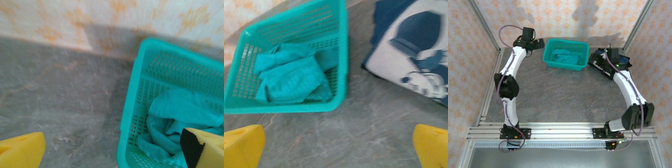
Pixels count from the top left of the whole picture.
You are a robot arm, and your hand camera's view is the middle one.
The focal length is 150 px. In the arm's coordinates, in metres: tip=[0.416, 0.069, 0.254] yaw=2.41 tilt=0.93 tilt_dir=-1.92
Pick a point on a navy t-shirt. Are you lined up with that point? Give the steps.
Navy t-shirt: pixel (420, 50)
Going straight down, the gripper lands at: (392, 134)
Gap right in the picture ≈ 0.068 m
Gap up in the picture ≈ 0.108 m
Picture right, in the arm's axes = (cos(yaw), sin(yaw)) = (cos(2.41), sin(2.41)) = (-0.744, 0.668)
Picture up, in the arm's axes = (-sin(yaw), cos(yaw)) = (-0.668, -0.744)
Move = gap right · picture right + gap up · picture up = 0.068 · (-0.744, 0.668) + 0.108 · (-0.668, -0.744) = (-0.123, -0.035) m
Target = tip + move = (0.416, 0.069) + (-0.123, -0.035) = (0.293, 0.034) m
Length of the move = √((-0.123)² + (-0.035)²) = 0.128 m
Lined up (within 0.02 m)? 0.128 ≥ 0.02, so no
